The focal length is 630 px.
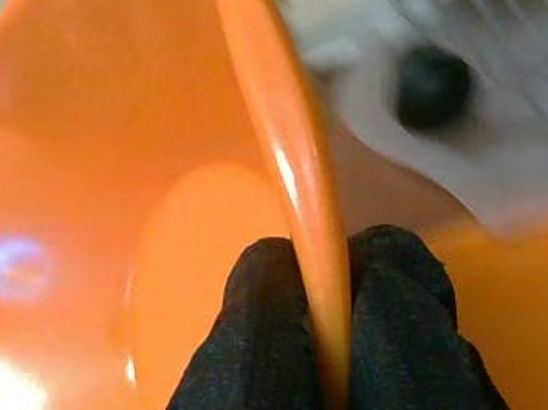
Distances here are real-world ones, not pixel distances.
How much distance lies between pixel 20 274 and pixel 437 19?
1.138ft

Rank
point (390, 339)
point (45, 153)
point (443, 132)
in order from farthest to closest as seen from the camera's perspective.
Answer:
point (443, 132)
point (45, 153)
point (390, 339)

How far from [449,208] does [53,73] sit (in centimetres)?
21.5

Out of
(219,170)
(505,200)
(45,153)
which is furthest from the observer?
(505,200)

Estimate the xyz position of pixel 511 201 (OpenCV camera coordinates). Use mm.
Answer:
(105, -1, 277)

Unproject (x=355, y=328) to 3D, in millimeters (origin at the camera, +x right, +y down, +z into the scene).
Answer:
(9, 14, 70)

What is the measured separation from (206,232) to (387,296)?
10.8cm

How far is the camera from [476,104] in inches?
12.36

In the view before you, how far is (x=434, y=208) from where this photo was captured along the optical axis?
330mm

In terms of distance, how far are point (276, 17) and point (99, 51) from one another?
0.095m

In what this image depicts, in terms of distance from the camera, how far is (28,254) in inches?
8.57

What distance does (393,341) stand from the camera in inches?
2.61

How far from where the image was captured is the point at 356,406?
0.065 metres

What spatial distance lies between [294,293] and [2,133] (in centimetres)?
16.7

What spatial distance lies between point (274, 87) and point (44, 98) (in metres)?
0.137

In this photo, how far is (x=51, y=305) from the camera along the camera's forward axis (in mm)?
217

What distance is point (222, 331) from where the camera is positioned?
0.070 m

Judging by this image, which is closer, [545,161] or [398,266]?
[398,266]

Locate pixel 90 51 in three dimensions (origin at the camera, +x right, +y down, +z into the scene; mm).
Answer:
(-50, -41, 166)

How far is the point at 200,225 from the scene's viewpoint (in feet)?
0.584

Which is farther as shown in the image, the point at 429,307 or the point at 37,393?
the point at 37,393

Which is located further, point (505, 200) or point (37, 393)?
point (505, 200)

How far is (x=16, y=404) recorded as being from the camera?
210 mm
